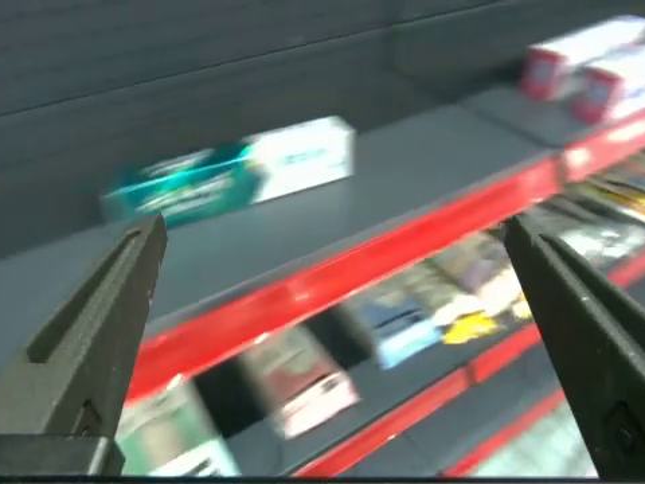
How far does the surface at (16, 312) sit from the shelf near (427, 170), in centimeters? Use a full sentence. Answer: The shelf near (427, 170) and the surface at (16, 312) sit about 39.4 cm from each other.
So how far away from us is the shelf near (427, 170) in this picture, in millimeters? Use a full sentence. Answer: The z-distance from the camera to the shelf near (427, 170) is 460 mm.
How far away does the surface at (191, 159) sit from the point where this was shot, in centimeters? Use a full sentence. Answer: The surface at (191, 159) appears at a camera distance of 39.1 cm.
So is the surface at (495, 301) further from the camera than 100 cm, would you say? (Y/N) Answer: N
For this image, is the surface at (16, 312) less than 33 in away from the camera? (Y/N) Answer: Y
